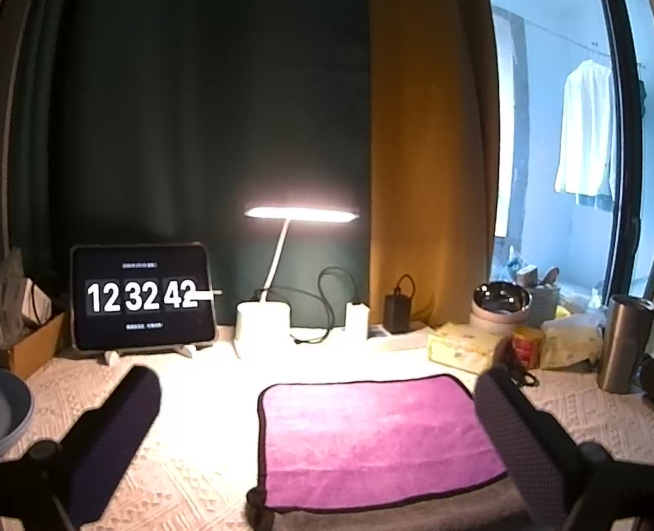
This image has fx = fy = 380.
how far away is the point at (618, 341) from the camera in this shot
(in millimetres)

459 millimetres

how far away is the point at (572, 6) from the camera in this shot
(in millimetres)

1843 millimetres

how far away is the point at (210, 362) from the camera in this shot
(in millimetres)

573 millimetres

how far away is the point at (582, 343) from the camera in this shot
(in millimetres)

542 millimetres

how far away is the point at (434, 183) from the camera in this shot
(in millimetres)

683 millimetres

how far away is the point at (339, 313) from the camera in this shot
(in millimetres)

729 millimetres

